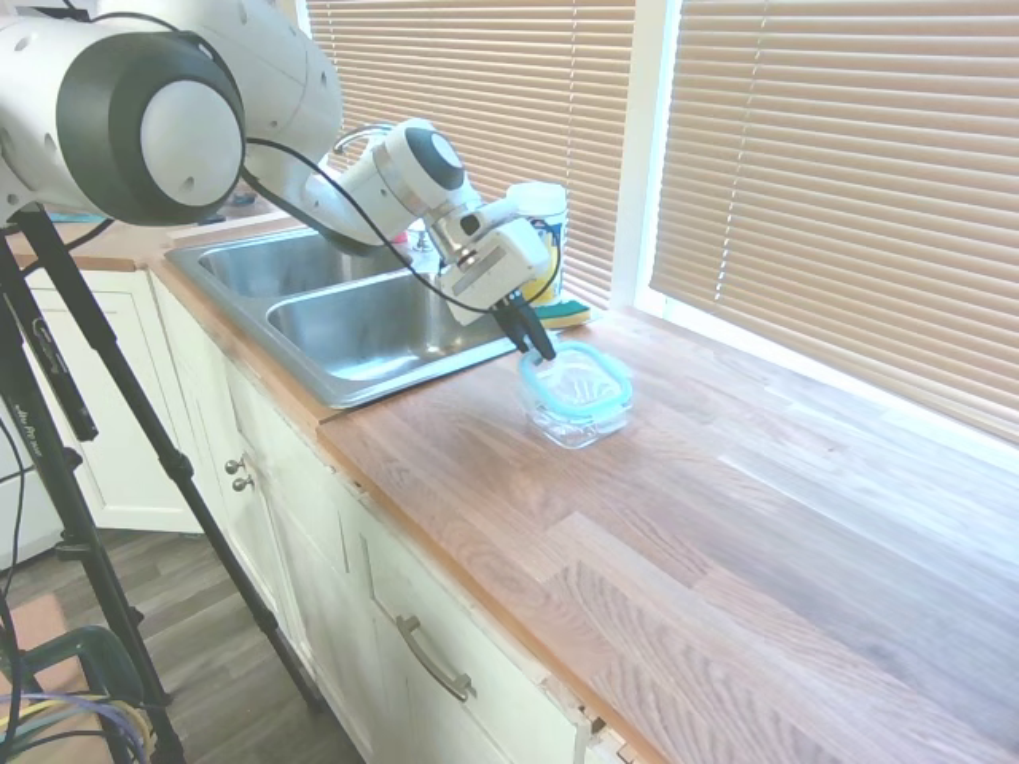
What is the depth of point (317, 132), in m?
0.539
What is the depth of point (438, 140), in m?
0.728
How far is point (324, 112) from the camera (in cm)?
52.9
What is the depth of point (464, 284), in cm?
87.3
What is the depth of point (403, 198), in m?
0.720
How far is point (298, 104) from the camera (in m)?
0.502
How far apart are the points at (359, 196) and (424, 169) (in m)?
0.084
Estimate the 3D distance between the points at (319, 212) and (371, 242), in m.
0.087
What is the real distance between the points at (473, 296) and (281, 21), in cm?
42.4
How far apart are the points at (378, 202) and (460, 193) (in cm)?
11.8
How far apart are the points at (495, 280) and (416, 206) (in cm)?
14.5
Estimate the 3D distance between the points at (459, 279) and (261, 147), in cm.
38.0
